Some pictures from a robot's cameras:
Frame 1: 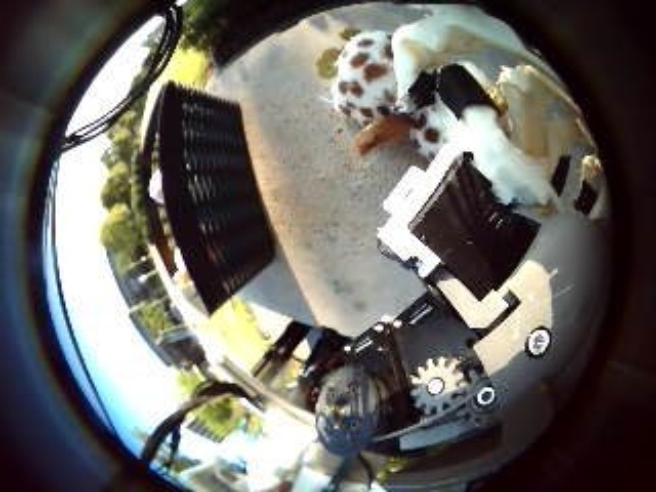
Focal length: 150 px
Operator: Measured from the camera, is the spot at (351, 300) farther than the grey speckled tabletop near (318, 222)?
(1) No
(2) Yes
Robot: 2
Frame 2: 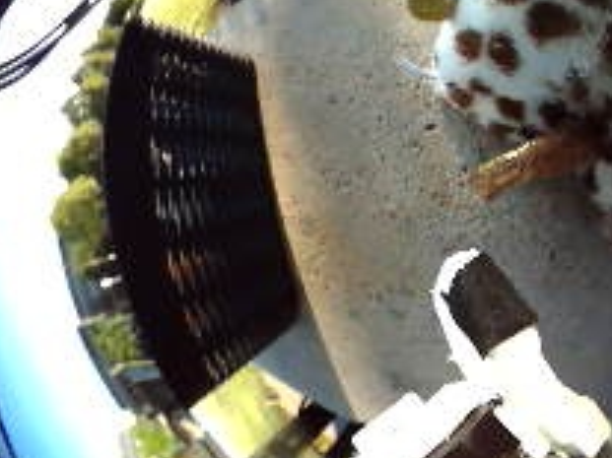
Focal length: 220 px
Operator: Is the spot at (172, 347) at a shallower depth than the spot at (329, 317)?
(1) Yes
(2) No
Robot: 1
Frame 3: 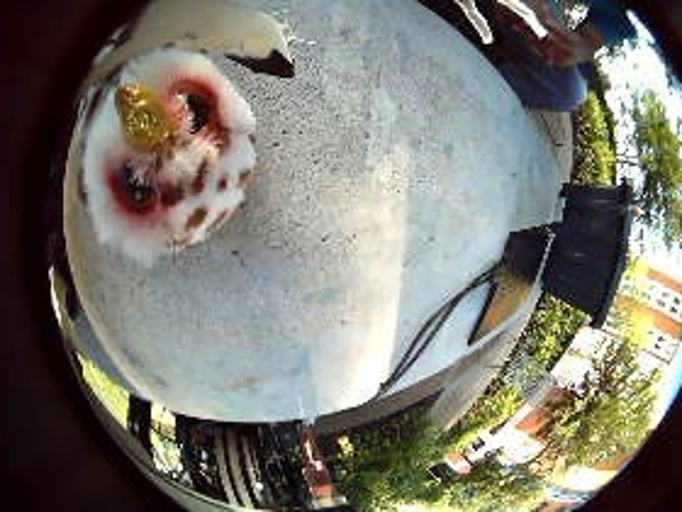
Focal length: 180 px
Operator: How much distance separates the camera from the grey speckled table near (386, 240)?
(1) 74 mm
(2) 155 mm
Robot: 2
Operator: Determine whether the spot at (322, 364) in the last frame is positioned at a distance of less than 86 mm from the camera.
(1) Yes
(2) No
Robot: 2
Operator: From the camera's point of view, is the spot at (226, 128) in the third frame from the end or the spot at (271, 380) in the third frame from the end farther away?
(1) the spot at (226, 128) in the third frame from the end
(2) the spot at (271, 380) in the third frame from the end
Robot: 2
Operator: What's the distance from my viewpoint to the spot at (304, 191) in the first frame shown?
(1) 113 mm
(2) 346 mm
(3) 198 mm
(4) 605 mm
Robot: 3
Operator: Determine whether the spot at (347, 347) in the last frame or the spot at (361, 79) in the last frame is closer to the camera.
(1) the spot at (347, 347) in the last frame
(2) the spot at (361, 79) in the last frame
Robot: 2
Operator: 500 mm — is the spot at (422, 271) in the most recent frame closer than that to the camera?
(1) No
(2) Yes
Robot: 2
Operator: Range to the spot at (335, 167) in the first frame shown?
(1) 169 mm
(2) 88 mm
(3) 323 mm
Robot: 1
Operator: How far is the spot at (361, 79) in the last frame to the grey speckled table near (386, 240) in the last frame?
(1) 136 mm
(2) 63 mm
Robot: 1
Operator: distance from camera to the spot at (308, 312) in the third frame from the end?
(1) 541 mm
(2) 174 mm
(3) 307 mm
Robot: 3
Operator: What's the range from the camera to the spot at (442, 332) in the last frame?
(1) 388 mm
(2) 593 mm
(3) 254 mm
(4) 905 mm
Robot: 3
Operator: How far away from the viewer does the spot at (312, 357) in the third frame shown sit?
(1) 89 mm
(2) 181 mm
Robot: 2
